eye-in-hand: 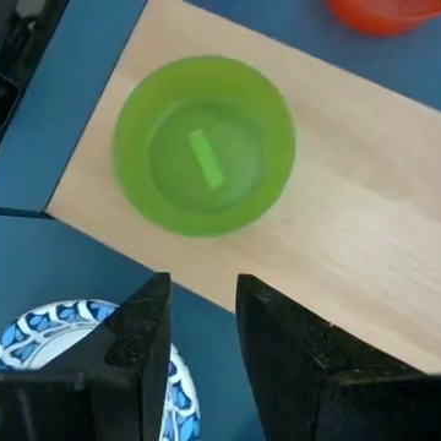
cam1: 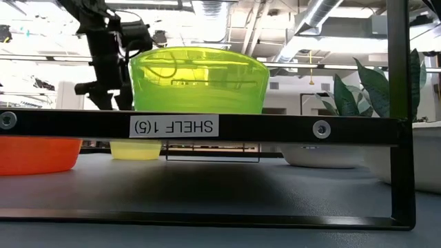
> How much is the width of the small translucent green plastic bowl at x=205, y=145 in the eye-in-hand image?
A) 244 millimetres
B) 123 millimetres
B)
